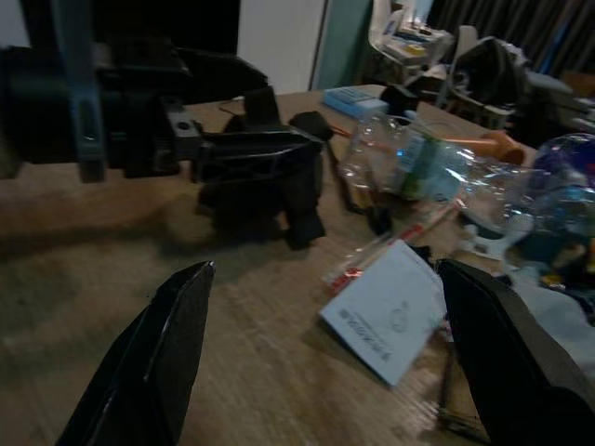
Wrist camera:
**Question:** In this picture, how far from the camera is the surface at x=155, y=374, in centimetres? Leave out the unit.
**Answer:** 6.7

**Question:** Give the depth of the surface at x=347, y=409 relative to the camera. Answer in centimetres. Leave out the unit.
**Answer:** 18.1

**Question:** At what distance from the camera does the surface at x=233, y=204 appear, in centimetres? Leave out the unit.
**Answer:** 25.1

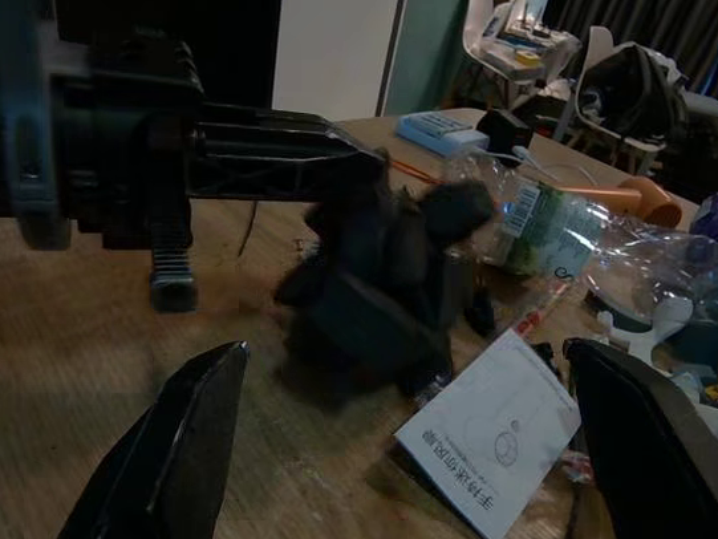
**Question:** In this picture, how far from the camera is the surface at x=459, y=320, in centimetres? Leave out the unit.
**Answer:** 30.4

**Question:** Give the depth of the surface at x=417, y=418 relative to the camera. Answer in centimetres. Leave out the unit.
**Answer:** 21.5

**Question:** At what distance from the camera does the surface at x=376, y=290 appear, in centimetres? Leave out the unit.
**Answer:** 21.0

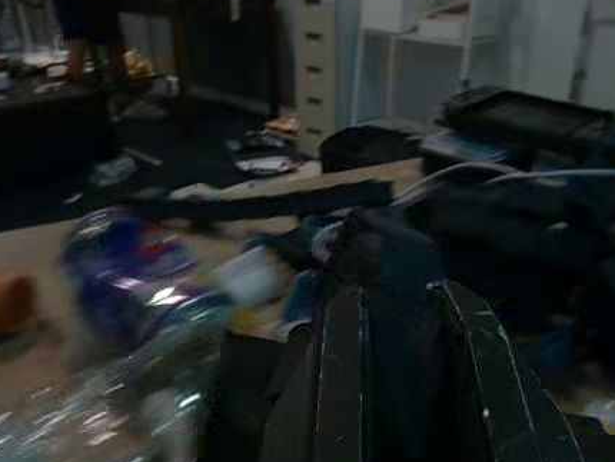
**Question:** In this picture, how far from the camera is the surface at x=385, y=195, in centimetres? Leave out the unit.
**Answer:** 44.3

**Question:** Give the depth of the surface at x=223, y=285 relative to the camera. Answer in centimetres. Leave out the unit.
**Answer:** 35.0

**Question:** At what distance from the camera does the surface at x=564, y=441 appear, in centimetres? Leave out the unit.
**Answer:** 6.5

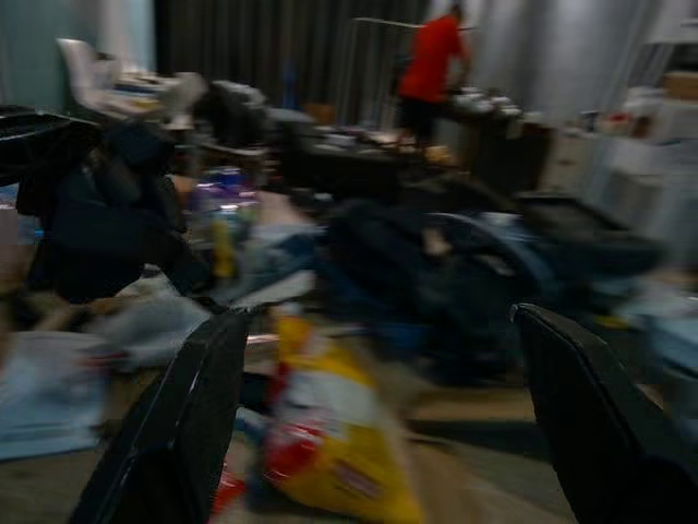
**Question:** In this picture, how far from the camera is the surface at x=454, y=402, in centimetres? Leave out the unit.
**Answer:** 28.8

**Question:** Give the depth of the surface at x=599, y=330 relative to the camera. Answer in centimetres. Leave out the unit.
**Answer:** 33.7

**Question:** At what distance from the camera does the surface at x=148, y=335 appear, in centimetres? Leave out the unit.
**Answer:** 29.4

